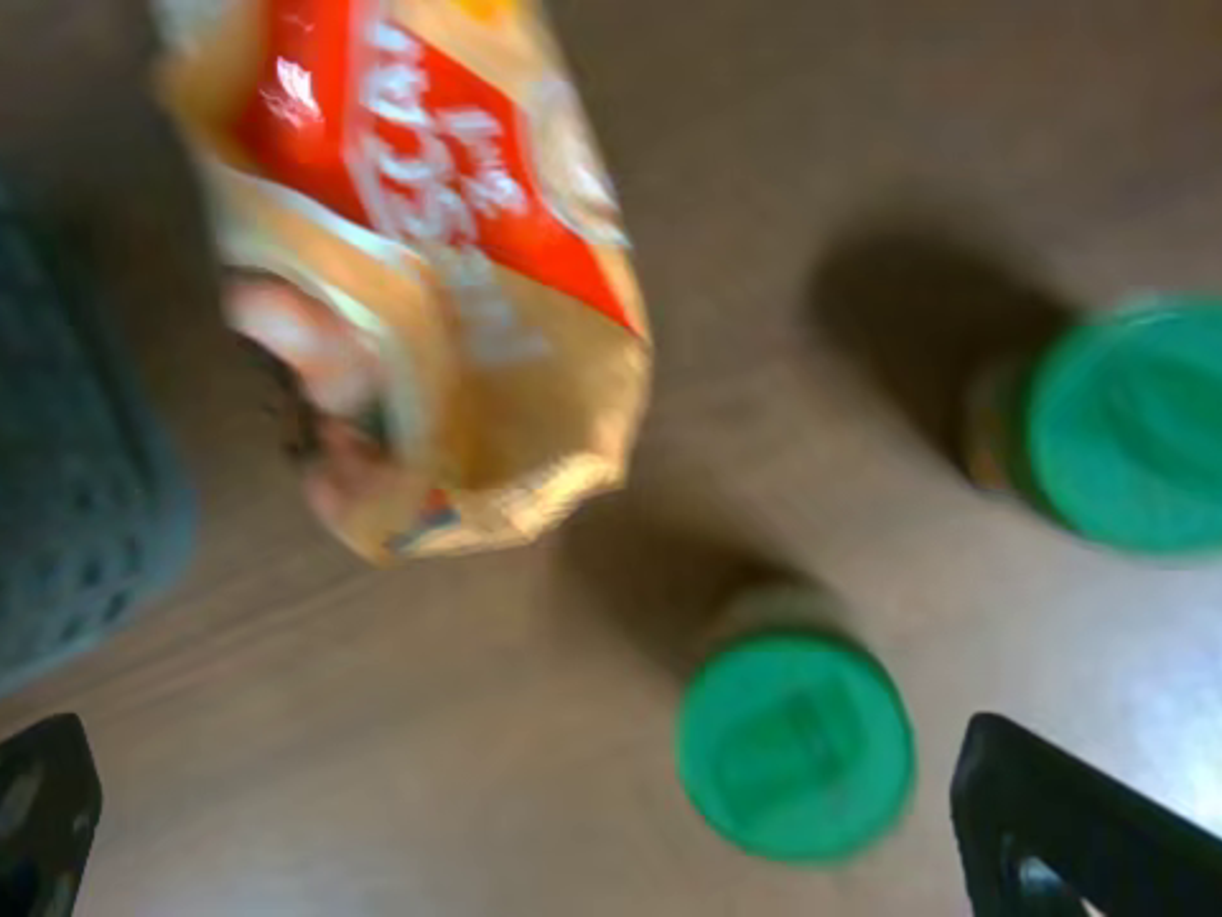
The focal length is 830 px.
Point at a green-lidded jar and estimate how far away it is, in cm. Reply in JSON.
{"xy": [1157, 431], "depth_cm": 20.2}
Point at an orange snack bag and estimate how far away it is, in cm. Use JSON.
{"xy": [380, 113], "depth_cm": 21.5}
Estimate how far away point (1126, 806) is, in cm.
7.2
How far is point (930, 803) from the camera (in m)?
0.299
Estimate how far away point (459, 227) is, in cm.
22.5
